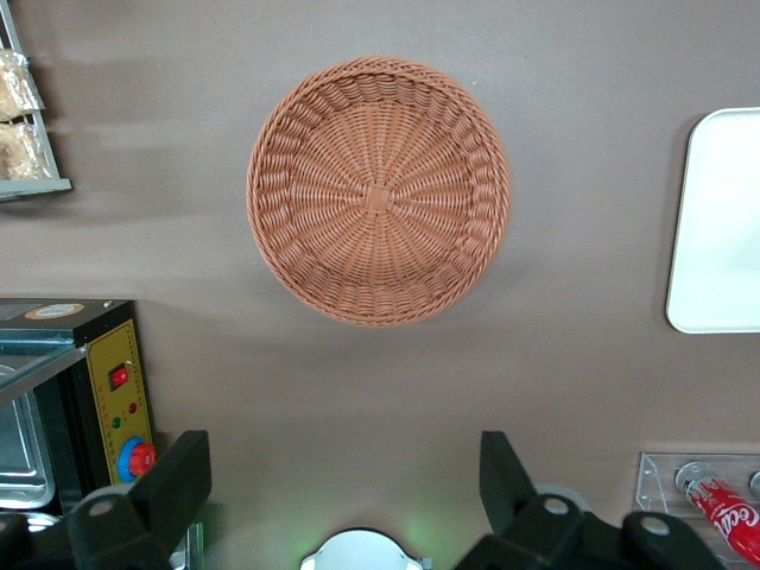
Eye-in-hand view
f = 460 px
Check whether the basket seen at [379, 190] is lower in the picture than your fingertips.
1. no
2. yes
1
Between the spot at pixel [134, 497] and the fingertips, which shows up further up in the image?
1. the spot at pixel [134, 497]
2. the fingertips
2
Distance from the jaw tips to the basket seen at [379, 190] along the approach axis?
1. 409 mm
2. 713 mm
1
